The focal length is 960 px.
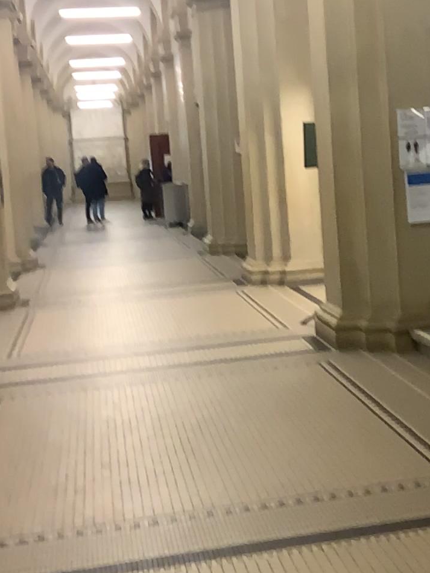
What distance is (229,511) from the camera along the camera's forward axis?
421cm

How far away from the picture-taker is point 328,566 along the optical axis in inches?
142

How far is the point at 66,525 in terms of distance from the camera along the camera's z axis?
13.8 ft

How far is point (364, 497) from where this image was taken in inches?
166

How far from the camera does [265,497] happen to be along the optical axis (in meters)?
4.33
